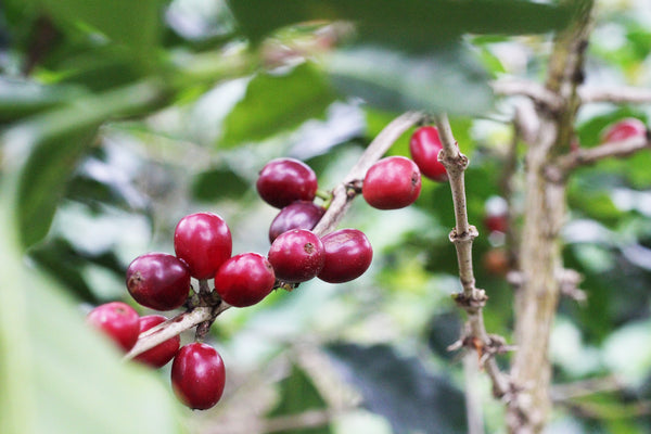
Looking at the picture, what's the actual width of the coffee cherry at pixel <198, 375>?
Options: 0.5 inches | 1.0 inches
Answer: 0.5 inches
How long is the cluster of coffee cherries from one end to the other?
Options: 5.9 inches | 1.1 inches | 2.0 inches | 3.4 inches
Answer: 3.4 inches
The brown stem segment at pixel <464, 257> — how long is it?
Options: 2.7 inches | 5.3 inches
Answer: 2.7 inches
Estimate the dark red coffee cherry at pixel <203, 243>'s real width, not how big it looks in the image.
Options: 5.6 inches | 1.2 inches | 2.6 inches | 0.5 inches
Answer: 0.5 inches
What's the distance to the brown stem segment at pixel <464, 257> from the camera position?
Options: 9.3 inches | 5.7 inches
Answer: 9.3 inches
